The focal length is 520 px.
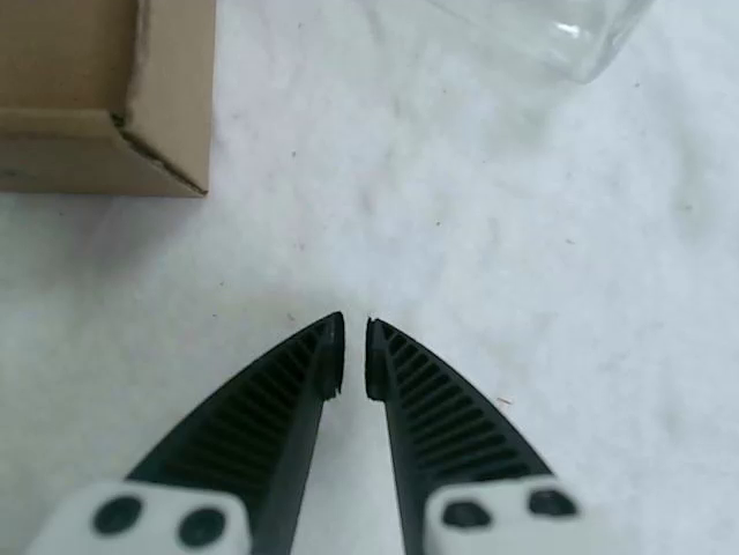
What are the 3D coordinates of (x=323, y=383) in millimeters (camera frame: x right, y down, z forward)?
(-14, 25, 123)

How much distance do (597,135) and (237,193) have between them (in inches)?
4.62

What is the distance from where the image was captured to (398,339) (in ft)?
0.422

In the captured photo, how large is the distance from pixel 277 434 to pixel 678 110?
16.4cm

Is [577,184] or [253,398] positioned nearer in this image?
[253,398]

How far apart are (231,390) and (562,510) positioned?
6.5cm

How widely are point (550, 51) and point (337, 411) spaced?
135mm

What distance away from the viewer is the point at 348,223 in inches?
6.40

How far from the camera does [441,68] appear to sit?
0.169m

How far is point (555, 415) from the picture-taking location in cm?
16.1

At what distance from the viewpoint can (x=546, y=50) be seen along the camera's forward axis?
0.567 feet

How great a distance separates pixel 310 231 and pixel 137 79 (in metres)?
0.070

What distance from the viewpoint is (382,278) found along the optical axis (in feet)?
0.530

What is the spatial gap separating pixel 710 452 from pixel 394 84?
152 mm

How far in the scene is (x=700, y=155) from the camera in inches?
6.82

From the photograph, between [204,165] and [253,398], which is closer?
[253,398]

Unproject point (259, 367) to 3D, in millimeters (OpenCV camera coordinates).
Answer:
(-27, 19, 114)

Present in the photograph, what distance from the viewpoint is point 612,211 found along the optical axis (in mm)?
168

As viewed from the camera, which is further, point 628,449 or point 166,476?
point 628,449

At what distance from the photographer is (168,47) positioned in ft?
0.385

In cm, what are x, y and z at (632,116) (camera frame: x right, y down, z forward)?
(8.2, -5.3, 17.1)
